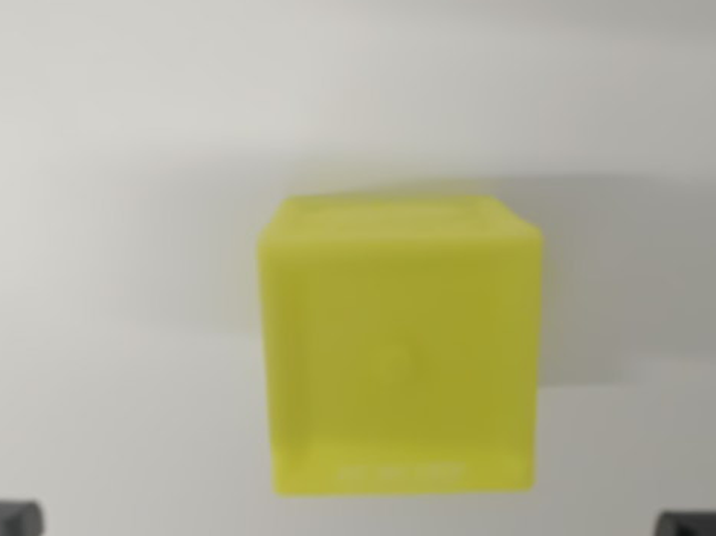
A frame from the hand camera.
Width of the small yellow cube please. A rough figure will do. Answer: Roughly 5cm
